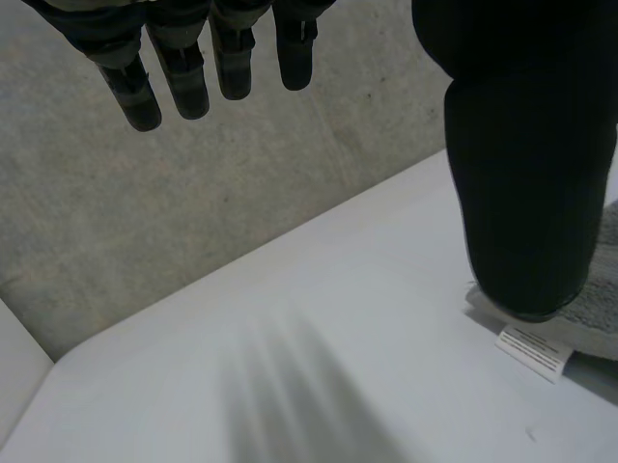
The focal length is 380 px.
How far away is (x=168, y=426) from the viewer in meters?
0.367

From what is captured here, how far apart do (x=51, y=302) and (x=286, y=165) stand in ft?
1.407

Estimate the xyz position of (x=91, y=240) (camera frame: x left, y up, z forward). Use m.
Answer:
(0.337, -0.009, 0.580)

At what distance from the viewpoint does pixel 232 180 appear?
62.9cm

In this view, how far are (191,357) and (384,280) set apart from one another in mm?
250

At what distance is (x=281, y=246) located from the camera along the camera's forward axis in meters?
0.637

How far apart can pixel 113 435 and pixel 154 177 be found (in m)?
0.363

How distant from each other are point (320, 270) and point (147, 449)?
0.925ft

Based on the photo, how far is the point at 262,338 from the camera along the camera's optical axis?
0.442 metres

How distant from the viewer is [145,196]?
592 mm

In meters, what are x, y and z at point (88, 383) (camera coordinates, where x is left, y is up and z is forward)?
(0.286, -0.192, 0.485)

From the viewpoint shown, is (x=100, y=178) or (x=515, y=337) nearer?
(x=515, y=337)

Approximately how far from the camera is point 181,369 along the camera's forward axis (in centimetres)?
44.3

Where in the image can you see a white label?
(534, 350)

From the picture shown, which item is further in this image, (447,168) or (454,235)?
(447,168)

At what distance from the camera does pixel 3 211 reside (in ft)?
1.760

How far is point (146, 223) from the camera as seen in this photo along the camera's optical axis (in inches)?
23.63

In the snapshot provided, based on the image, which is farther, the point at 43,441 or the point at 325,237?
the point at 325,237
